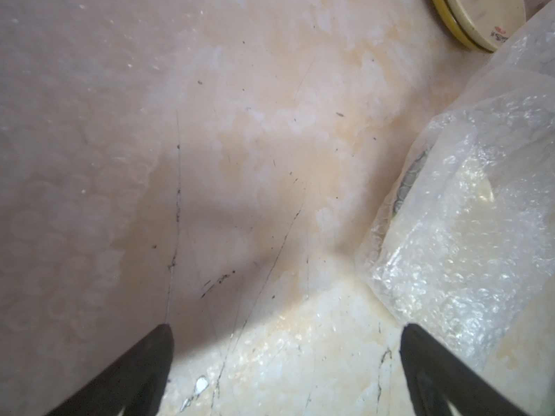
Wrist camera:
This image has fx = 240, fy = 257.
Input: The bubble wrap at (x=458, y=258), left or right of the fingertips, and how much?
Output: Right by 4.8 inches
